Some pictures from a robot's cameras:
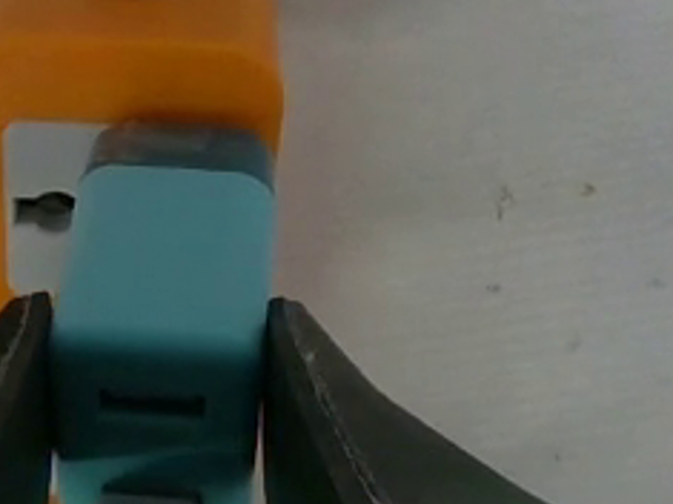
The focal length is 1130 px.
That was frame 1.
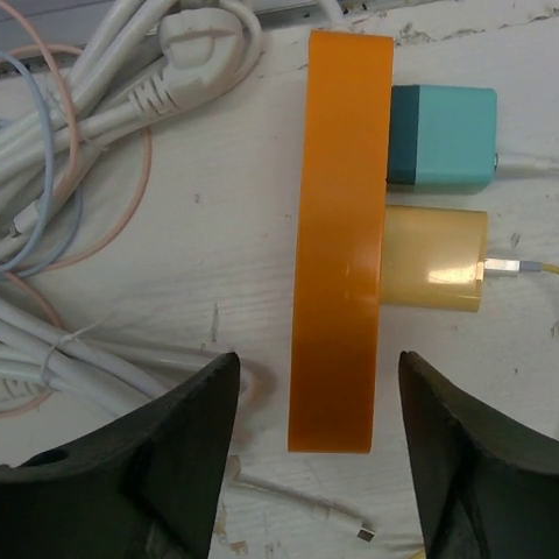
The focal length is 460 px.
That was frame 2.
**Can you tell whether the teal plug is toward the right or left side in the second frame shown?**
right

